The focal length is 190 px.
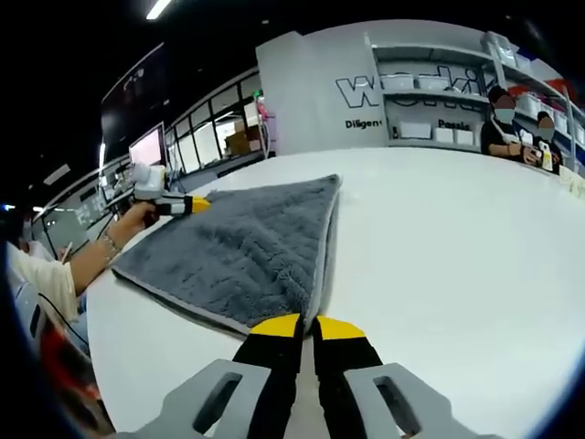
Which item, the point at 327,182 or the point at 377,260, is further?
the point at 327,182

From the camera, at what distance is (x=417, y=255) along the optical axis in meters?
0.163

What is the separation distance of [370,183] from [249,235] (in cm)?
27.9

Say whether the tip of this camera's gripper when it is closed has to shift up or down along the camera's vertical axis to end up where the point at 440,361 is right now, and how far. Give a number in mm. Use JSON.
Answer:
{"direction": "down", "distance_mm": 25}

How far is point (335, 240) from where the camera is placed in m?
0.217

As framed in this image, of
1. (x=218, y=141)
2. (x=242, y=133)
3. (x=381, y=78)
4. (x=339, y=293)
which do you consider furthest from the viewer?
(x=218, y=141)

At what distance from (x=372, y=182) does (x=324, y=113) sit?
2.465 m

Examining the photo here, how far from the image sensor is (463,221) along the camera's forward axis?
0.190 metres

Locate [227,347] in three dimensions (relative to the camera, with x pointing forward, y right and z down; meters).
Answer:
(0.114, -0.056, 0.087)

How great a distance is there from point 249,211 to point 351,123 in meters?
2.558

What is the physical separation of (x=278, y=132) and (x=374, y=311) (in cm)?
293.2

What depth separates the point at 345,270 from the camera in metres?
0.169

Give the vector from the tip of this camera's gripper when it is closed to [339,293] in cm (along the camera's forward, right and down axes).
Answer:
(1.9, 1.7, -0.4)

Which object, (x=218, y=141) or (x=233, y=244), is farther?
(x=218, y=141)

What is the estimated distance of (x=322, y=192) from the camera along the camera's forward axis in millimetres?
305

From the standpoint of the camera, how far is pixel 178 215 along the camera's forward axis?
0.357 m

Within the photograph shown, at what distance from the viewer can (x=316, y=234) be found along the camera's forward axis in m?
0.199

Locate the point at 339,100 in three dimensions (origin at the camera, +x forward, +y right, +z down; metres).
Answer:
(2.174, 0.484, -1.743)

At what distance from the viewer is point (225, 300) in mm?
143

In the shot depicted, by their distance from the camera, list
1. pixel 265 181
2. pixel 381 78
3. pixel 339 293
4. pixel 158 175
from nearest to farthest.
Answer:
pixel 339 293 → pixel 158 175 → pixel 265 181 → pixel 381 78

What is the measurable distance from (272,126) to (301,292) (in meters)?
2.861

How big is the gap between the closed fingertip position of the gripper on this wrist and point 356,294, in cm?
3.3

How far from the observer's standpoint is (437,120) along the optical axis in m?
1.743

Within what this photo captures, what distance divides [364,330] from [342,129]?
2.731 meters

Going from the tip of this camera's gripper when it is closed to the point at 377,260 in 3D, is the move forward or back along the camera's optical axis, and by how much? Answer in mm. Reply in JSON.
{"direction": "forward", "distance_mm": 44}

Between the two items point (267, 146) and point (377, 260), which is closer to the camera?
point (377, 260)

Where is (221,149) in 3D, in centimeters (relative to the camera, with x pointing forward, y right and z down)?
(394.0, -190.8, -183.9)
